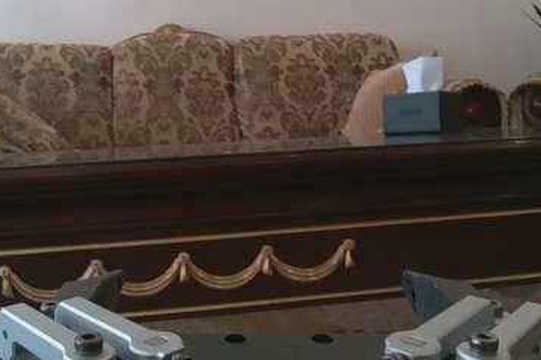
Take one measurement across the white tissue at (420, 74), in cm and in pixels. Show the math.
Actual span ≈ 7.0 cm
Edge pixels: (406, 75), (442, 73)
Span in the image = √((442 − 406)² + (75 − 73)²) = 36 px
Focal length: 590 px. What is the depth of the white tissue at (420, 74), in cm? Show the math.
Depth = focal length × actual span / span in the image = 590 × 7.0 / 36 = 114.7 cm
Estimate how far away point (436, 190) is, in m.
0.777
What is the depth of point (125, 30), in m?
2.801
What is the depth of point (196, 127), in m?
2.506
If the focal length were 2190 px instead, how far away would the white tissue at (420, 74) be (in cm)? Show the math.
Depth = focal length × actual span / span in the image = 2190 × 7.0 / 36 = 425.8 cm
